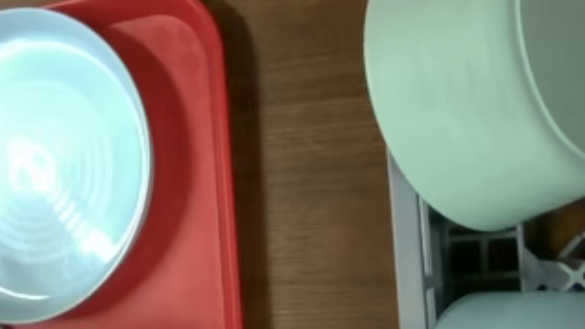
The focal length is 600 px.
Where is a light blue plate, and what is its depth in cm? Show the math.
Position in the image: (21, 137)
Opposite edges: (20, 10), (20, 322)
Span in pixels = 322 - 10 = 312 px
Actual span ~ 18.4 cm
Depth = focal length * actual span / span in pixels = 600 * 18.4 / 312 = 35.4 cm
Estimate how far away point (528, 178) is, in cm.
19.4
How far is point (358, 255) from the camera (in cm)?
31.8
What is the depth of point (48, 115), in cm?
36.2
